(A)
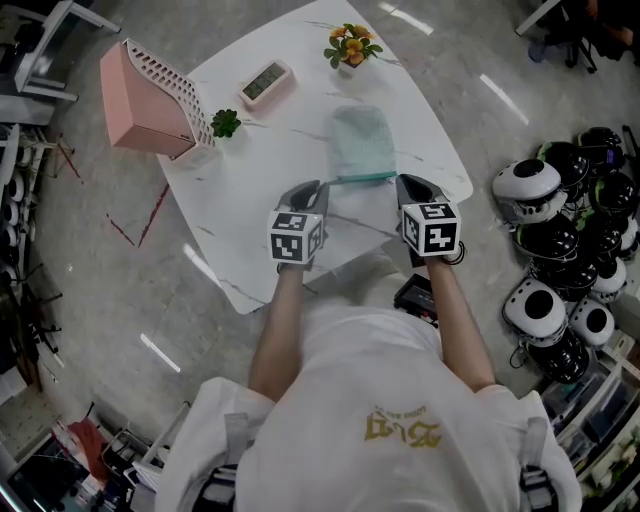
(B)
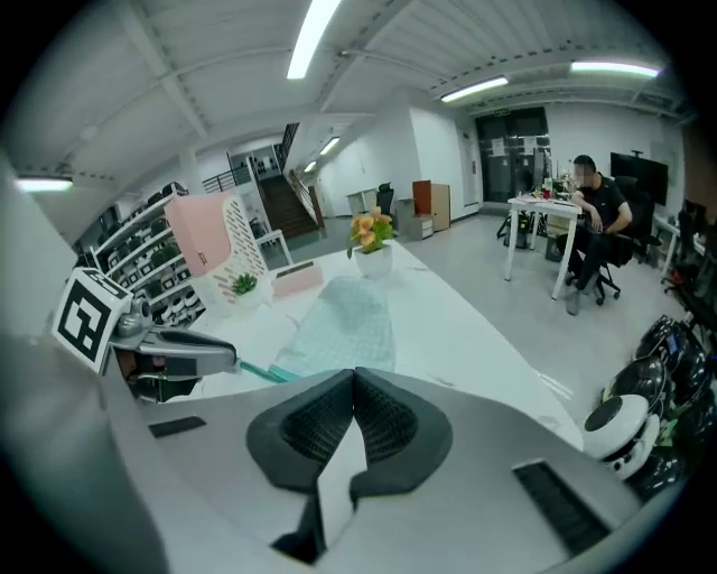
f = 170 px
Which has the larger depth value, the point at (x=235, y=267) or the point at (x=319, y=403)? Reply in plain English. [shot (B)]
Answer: Farther: the point at (x=235, y=267)
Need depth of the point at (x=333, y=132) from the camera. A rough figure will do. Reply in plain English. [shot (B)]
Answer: Approximately 3510 millimeters.
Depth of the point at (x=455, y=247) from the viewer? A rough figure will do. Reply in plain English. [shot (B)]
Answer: The camera is 2223 millimeters from the point at (x=455, y=247).
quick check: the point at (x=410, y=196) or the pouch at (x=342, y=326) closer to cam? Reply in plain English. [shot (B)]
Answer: The pouch at (x=342, y=326) is in front.
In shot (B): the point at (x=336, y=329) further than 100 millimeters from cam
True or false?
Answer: true
